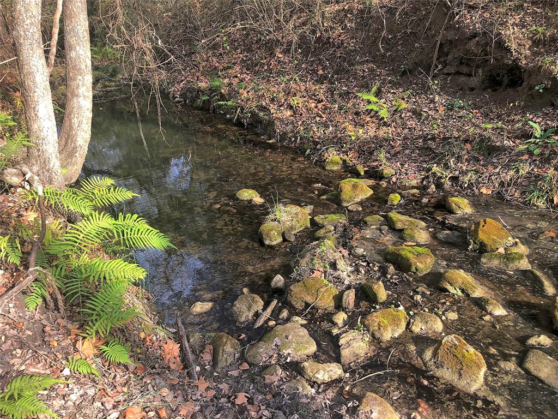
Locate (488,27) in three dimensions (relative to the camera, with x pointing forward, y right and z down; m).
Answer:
(8.50, 5.35, -4.66)

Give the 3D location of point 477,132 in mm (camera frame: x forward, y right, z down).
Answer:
(7441, 4431, -1725)

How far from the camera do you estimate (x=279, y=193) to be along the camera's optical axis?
7316 millimetres

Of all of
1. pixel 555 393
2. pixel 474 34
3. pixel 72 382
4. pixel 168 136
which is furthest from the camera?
pixel 168 136

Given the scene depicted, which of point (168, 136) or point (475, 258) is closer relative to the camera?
point (475, 258)

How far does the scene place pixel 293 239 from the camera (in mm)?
5645

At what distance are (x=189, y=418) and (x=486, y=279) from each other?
397 cm

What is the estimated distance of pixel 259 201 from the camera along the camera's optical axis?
6.93m

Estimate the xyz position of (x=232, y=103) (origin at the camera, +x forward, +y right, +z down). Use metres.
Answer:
(11.95, -1.65, -3.81)

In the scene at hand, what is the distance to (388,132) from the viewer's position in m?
8.52

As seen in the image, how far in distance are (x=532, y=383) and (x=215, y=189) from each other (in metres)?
6.28

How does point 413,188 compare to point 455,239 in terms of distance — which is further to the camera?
point 413,188

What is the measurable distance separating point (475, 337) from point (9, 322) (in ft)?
14.5

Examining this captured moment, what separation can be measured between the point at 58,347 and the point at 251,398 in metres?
1.67

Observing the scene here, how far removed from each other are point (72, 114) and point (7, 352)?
13.7 ft

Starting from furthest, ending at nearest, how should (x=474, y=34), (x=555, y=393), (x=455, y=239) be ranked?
(x=474, y=34), (x=455, y=239), (x=555, y=393)

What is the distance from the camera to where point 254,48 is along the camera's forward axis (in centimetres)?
1377

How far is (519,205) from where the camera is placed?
606cm

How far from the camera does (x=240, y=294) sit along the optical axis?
451 centimetres

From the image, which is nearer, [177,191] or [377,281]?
[377,281]

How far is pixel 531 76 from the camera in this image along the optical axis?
7.61 m

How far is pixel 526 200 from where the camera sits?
606 cm

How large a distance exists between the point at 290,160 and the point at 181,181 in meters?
2.89
